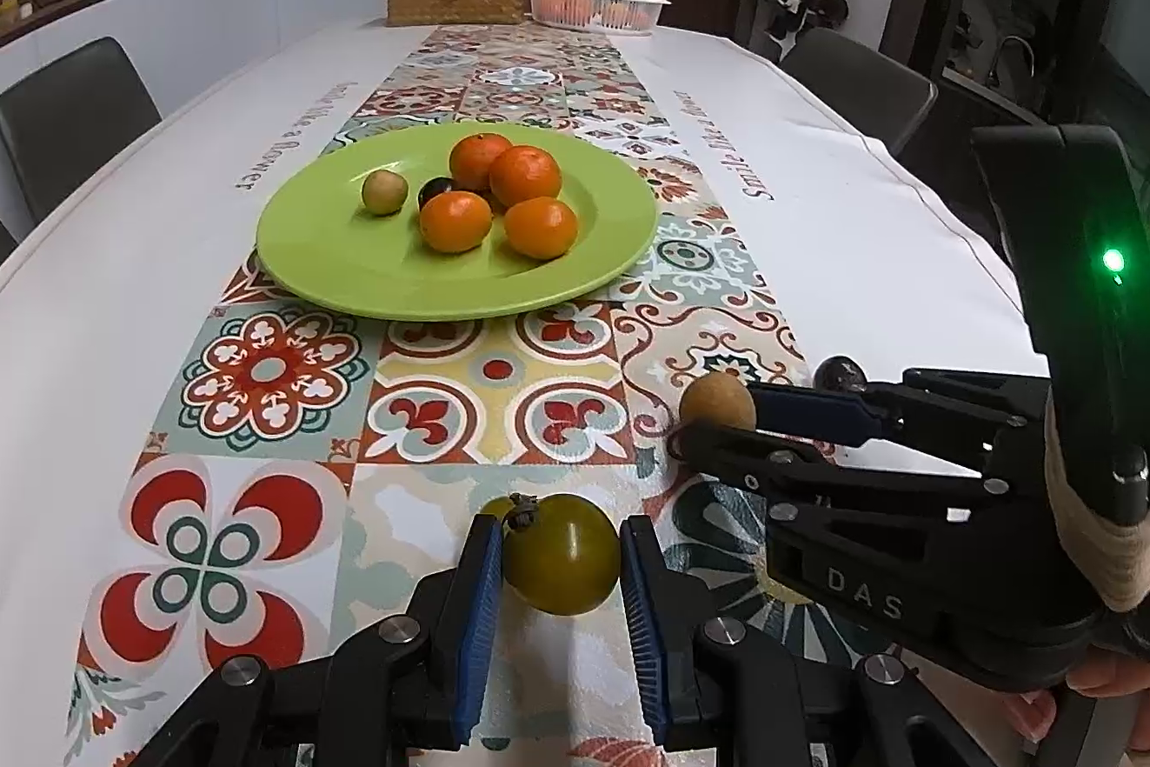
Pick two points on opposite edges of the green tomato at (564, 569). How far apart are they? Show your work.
Actual span ~ 2.8 cm
Edge pixels: (542, 498), (579, 614)
Apparent span = sqrt((579 - 542)**2 + (614 - 498)**2) = 122 px
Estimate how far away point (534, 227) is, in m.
0.243
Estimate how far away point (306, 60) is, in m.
0.612
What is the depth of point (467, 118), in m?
0.412
